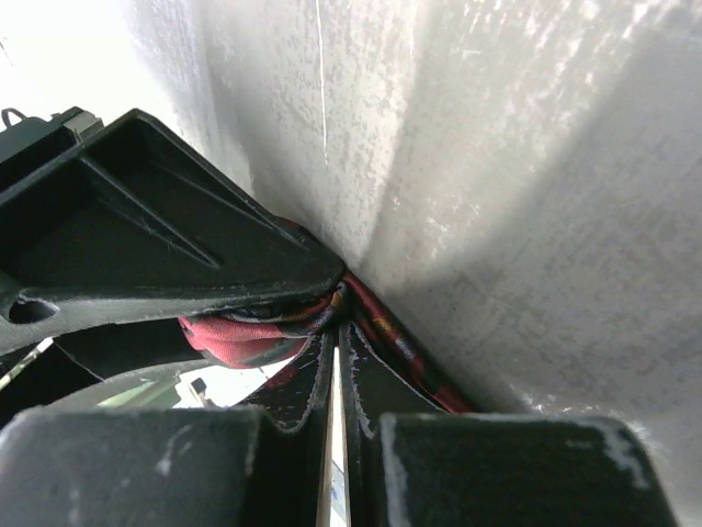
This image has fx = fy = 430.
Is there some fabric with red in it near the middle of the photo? Yes, there is.
How far is the spot located at (x=236, y=336) from pixel (x=326, y=294) in metres? Roughly is fine. Leave out the unit. 0.03
From the camera's point of view, is the spot located at (x=236, y=336) or pixel (x=400, y=62) farther away? spot located at (x=236, y=336)
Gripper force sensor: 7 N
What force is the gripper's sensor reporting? 7 N
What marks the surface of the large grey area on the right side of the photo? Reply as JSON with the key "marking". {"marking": "scratches and scuffs"}
Give me the range from the camera to pixel (x=354, y=236). Use metres. Roughly is fine. Leave out the unit. 0.12
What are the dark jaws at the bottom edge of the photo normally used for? They are used for gripping and holding objects.
